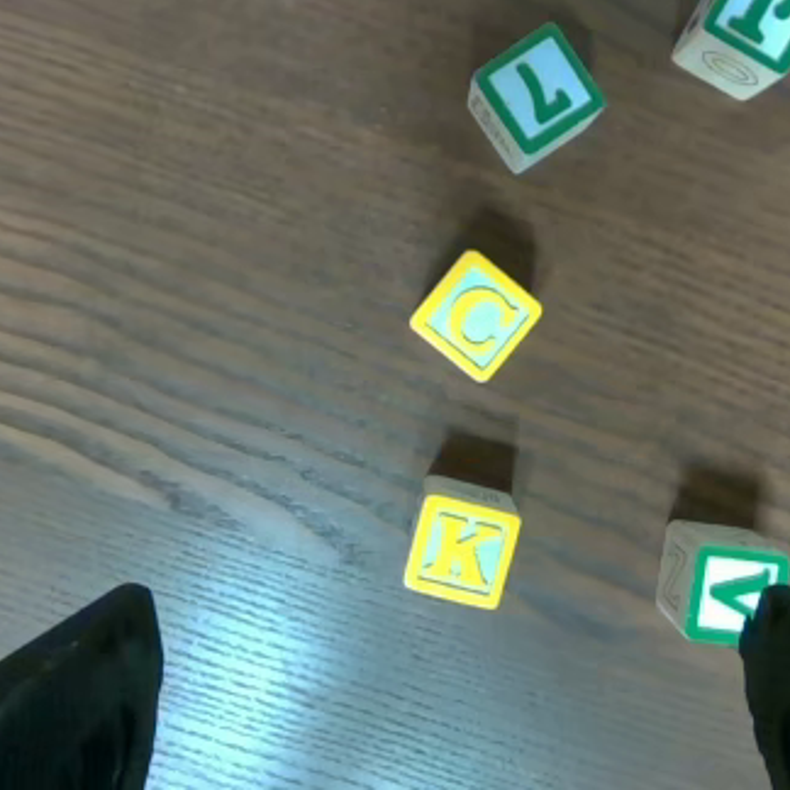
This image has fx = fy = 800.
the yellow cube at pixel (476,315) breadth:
0.029 m
